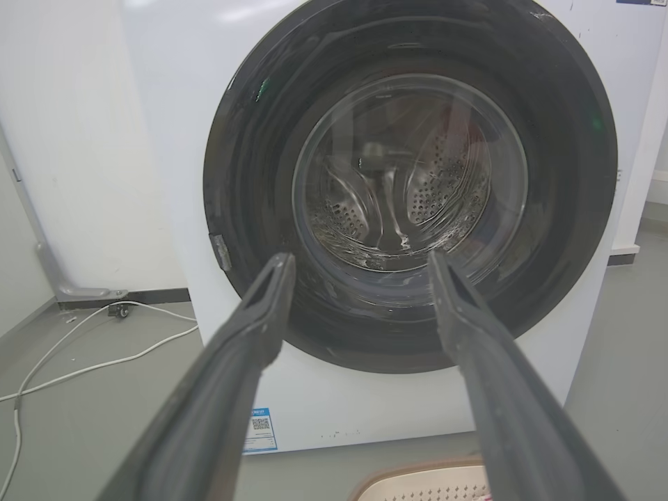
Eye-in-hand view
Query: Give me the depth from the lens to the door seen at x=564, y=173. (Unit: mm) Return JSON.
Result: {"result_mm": 386}
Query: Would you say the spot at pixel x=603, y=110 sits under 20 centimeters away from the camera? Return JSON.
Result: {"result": false}
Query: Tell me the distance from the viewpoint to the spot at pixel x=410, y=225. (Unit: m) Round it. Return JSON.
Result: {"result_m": 0.52}
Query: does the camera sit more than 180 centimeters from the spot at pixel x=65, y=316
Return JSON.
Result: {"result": false}
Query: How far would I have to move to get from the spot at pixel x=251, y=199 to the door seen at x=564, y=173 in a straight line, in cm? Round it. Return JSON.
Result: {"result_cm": 38}
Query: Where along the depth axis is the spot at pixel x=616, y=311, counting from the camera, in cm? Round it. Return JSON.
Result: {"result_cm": 93}
